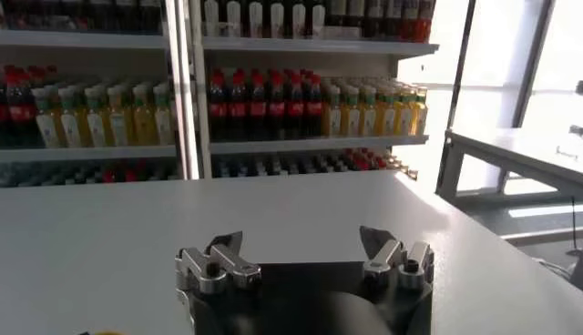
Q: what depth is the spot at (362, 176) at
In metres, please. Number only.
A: 0.624
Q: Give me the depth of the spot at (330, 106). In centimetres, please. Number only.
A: 114.5
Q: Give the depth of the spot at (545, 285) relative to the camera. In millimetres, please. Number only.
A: 321
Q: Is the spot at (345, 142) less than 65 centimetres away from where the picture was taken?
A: no
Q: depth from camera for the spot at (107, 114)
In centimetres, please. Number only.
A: 101.7
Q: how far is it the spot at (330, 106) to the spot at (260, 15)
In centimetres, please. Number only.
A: 40.4
